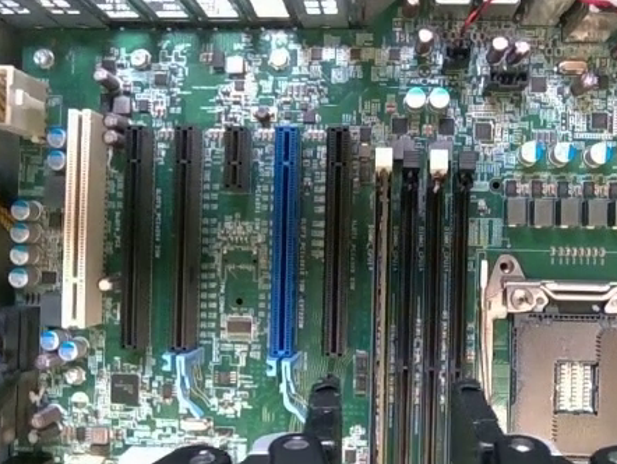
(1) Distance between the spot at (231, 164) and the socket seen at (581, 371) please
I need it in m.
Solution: 0.162 meters.
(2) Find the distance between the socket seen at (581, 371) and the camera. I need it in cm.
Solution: 20.9 centimeters.
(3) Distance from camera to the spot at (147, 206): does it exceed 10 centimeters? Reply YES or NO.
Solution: YES.
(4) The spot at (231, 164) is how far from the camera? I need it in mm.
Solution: 222 millimeters.
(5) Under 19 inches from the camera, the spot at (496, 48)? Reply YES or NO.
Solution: YES.
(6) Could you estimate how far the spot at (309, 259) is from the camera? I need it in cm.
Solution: 22.7 centimeters.
